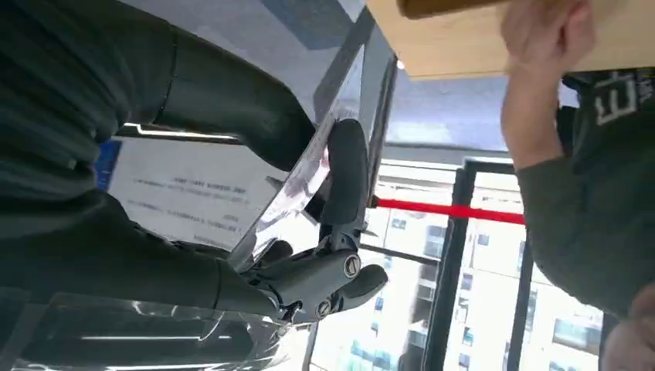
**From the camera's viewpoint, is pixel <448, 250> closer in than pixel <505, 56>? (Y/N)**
N.

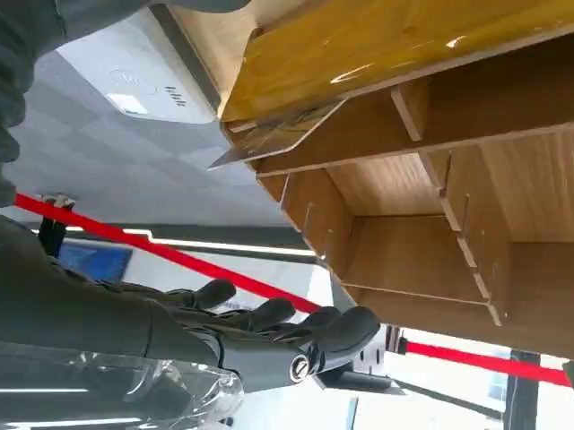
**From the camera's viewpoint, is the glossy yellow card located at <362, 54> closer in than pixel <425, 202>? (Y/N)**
Y.

